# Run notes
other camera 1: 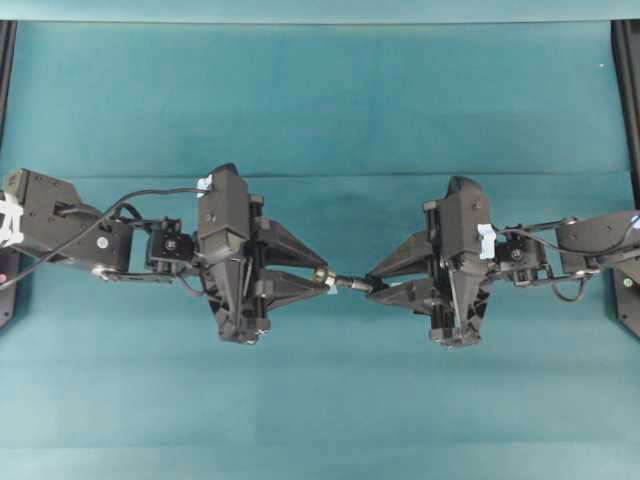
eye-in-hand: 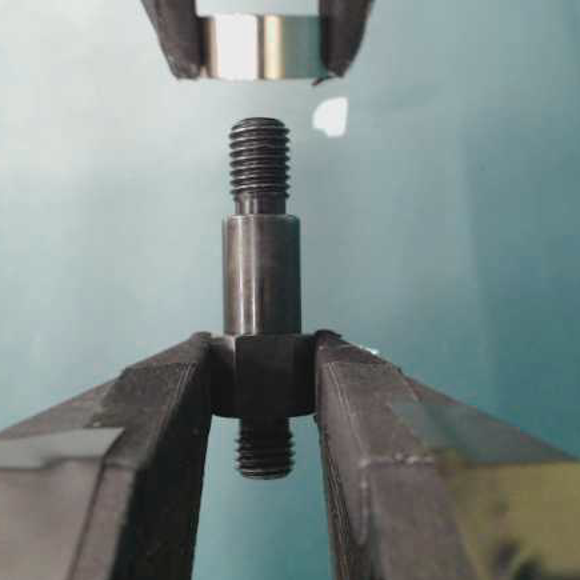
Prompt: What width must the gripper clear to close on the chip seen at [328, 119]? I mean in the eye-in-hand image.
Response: 1.2cm

